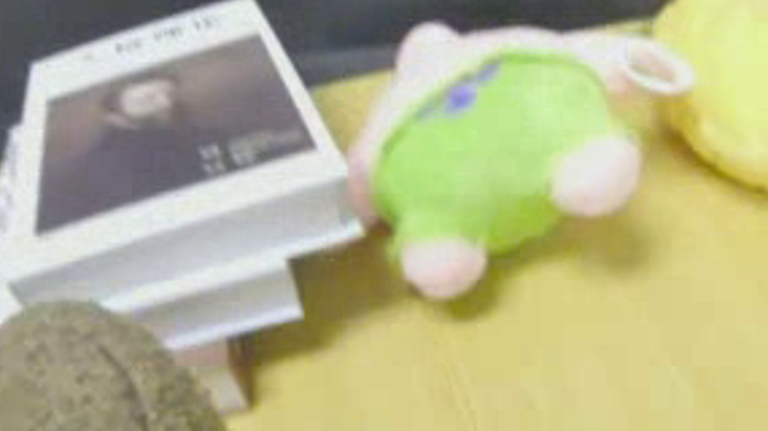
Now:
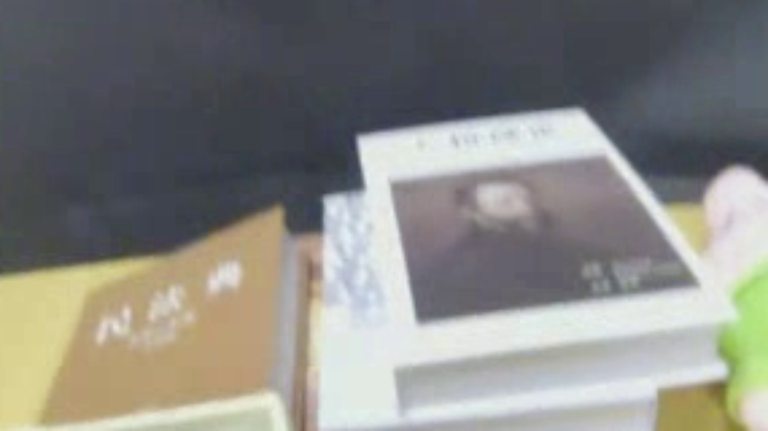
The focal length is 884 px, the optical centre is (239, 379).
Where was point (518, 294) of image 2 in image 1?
[133, 189]
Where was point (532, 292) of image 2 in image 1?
[146, 184]
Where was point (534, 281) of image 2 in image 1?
[150, 172]
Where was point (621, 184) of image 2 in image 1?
[265, 61]
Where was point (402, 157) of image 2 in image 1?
[68, 74]
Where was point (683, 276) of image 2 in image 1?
[301, 141]
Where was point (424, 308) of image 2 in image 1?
[46, 218]
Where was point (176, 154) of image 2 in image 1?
out of view
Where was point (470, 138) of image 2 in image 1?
[134, 44]
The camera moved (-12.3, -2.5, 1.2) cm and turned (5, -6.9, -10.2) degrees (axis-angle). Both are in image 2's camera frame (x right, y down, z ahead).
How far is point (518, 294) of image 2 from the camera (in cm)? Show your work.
Match in image 1: (133, 189)
Lens distortion: too large to triangulate
Estimated depth ~ 41.7 cm
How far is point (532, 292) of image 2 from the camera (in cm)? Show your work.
Match in image 1: (146, 184)
Lens distortion: too large to triangulate
Estimated depth ~ 41.7 cm
